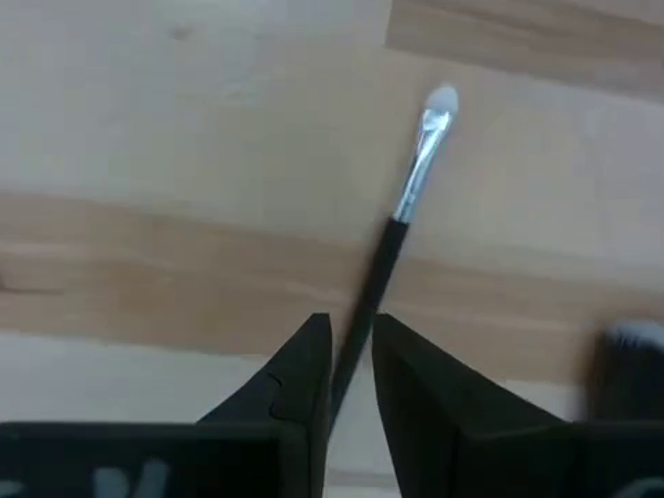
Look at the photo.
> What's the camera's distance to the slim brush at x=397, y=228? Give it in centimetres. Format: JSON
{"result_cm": 13.0}
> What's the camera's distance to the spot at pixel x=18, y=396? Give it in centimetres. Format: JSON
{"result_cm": 12.7}
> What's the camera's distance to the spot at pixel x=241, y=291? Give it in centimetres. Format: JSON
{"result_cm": 12.9}
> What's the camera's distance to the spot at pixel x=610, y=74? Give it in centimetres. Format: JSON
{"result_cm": 12.9}
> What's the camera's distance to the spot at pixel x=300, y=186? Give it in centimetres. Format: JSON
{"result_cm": 12.4}
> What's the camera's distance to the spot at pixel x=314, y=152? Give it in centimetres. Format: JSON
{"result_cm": 12.2}
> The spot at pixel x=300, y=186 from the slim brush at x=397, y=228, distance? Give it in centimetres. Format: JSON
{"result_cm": 3.0}
